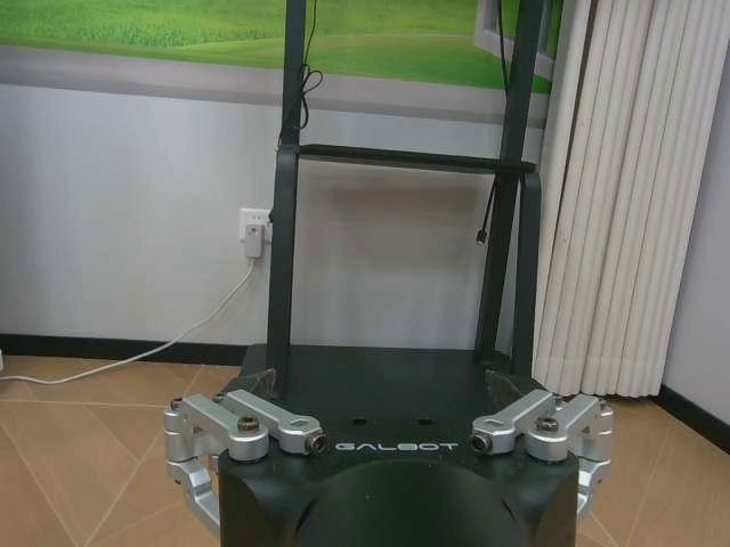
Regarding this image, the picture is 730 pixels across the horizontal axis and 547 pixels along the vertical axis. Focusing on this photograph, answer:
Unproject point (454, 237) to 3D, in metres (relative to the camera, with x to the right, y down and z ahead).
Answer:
(0.260, -0.106, 1.214)

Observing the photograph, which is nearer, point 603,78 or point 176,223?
point 603,78

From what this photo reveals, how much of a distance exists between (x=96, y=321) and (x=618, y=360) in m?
1.39

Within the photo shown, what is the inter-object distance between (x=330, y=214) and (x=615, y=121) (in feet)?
2.35

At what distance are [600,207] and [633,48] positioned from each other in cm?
35.9

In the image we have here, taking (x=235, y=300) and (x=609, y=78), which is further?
(x=235, y=300)

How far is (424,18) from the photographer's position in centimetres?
108.7

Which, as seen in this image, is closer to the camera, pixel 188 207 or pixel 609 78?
pixel 609 78

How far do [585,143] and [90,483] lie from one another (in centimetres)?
122.2

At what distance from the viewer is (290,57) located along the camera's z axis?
3.145 feet

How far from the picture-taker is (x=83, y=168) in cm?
111.0

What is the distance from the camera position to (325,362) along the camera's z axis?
1102mm

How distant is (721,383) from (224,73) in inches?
54.76

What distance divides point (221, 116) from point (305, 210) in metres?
0.31

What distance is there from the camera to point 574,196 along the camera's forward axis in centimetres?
105.7

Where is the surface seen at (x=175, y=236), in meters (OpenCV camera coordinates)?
(-0.478, -0.105, 1.161)

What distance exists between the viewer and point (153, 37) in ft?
3.46

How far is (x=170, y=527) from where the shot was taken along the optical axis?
68.0cm

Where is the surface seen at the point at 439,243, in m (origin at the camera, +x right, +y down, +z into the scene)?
(0.220, -0.090, 1.215)

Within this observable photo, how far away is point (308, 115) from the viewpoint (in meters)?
1.01

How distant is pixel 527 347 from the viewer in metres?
0.96
